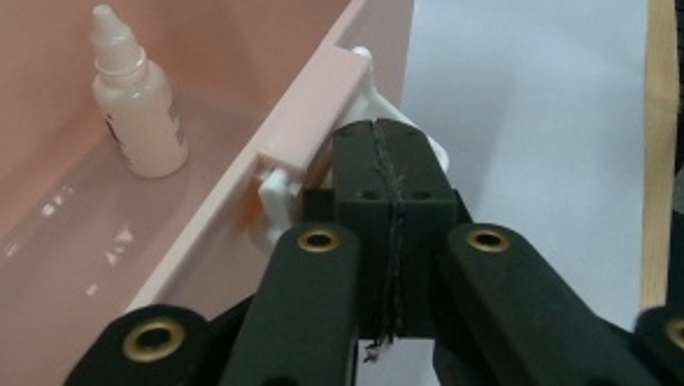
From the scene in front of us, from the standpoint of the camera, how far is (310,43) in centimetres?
22.5

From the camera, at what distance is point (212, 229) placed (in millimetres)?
80

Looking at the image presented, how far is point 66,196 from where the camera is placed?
24.1cm

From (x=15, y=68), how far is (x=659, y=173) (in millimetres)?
301

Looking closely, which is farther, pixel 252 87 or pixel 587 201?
pixel 252 87

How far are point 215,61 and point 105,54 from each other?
0.068m

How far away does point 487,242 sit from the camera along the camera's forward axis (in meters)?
0.079

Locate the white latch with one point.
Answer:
(385, 105)

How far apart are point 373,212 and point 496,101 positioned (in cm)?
22.1

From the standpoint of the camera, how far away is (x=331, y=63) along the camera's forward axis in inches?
3.78

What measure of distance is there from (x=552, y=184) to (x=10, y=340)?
245mm

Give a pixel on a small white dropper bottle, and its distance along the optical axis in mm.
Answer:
[133,96], 210 mm

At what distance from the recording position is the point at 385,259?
8.5cm

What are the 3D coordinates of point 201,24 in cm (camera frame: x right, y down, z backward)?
(-6.9, -8.3, -24.5)

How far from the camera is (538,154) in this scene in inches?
10.11

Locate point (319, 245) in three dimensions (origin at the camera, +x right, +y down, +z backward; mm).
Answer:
(-3, 8, -79)

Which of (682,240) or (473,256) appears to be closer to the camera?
(473,256)

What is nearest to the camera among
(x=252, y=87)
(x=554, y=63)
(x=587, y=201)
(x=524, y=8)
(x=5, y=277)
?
(x=5, y=277)

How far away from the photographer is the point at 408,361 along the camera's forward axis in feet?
0.636
